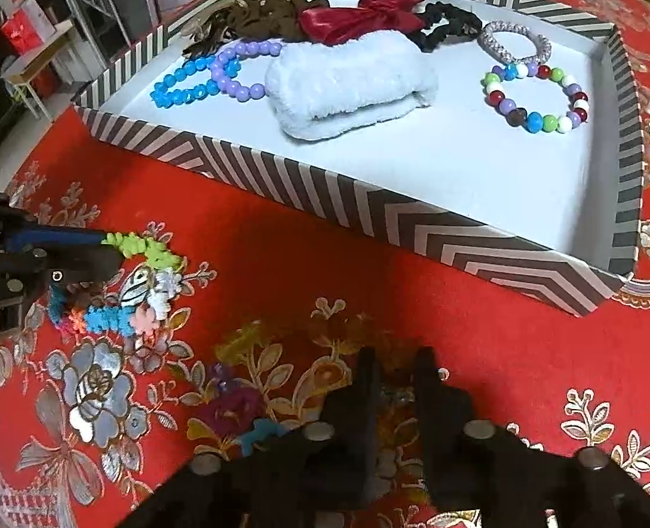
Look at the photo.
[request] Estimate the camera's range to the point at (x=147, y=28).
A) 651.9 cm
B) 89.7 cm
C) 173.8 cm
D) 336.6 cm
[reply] C
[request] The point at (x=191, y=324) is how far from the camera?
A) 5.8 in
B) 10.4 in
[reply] A
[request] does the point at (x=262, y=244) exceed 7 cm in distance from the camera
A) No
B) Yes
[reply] B
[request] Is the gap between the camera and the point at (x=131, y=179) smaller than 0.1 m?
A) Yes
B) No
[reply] B
